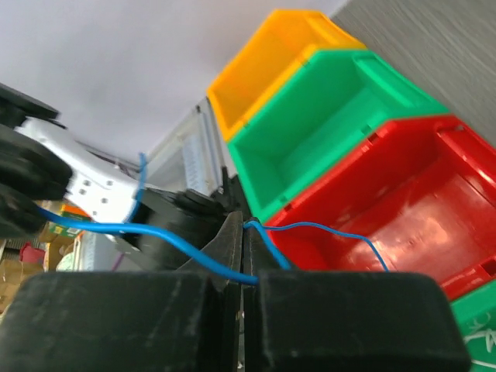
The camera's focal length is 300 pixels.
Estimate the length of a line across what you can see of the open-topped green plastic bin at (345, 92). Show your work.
Real span: about 17.7 cm
Opposite edges: (237, 169), (397, 73)
Span in the image = sqrt((397 - 237)^2 + (169 - 73)^2) = 187 px
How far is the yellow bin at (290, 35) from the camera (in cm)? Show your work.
Real span: about 17.6 cm
Opposite edges: (211, 103), (331, 22)
Span in the image = sqrt((331 - 211)^2 + (103 - 22)^2) = 145 px
Depth = focal length * real span / span in the image = 300 * 17.6 / 145 = 36.4 cm
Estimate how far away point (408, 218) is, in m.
0.26
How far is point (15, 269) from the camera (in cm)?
219.3
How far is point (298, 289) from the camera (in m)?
0.03
